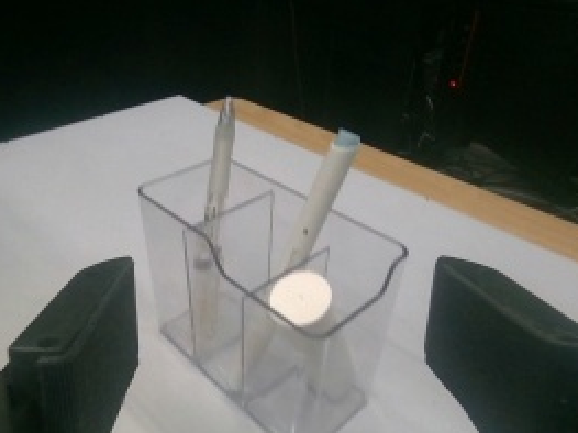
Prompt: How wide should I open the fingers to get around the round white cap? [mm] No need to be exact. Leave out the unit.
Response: 24

